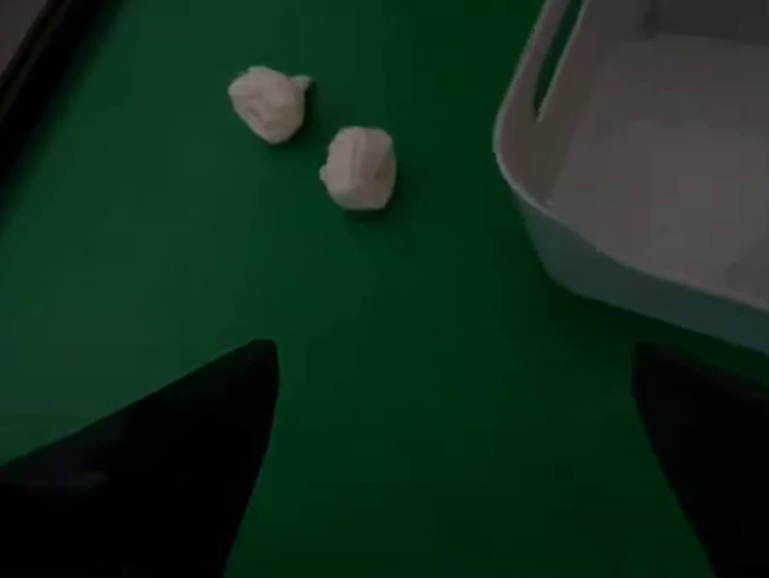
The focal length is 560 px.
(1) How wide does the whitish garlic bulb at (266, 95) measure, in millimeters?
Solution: Maybe 35 millimeters.
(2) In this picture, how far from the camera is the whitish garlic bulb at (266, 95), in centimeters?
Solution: Approximately 25.9 centimeters.
